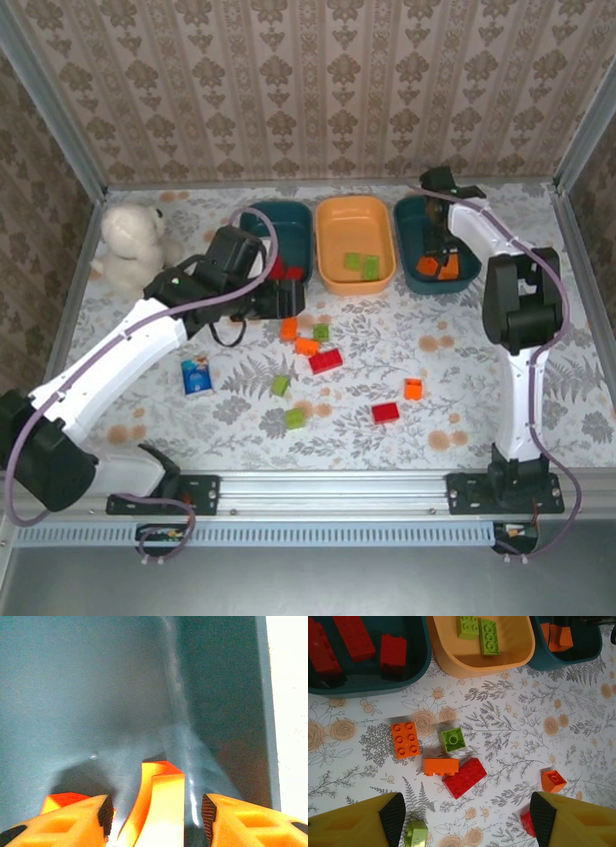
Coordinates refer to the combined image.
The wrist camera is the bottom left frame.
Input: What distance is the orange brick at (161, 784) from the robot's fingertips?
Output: roughly 1.3 centimetres
